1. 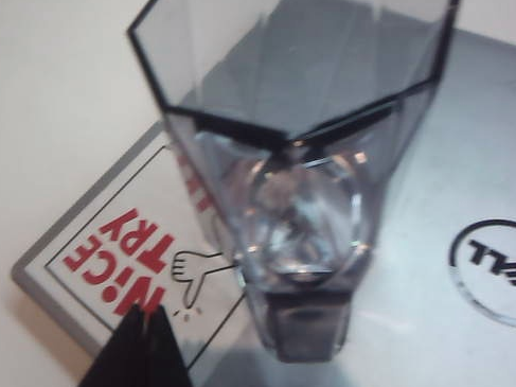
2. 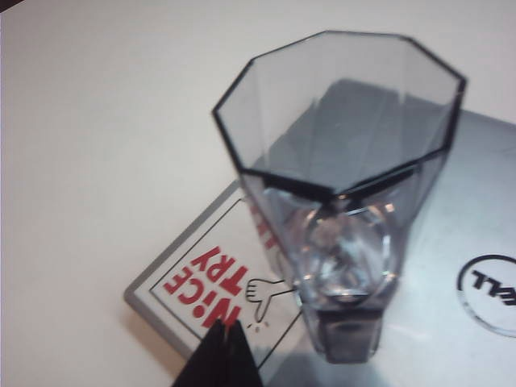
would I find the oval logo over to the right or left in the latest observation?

right

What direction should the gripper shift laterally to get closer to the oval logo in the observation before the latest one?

right

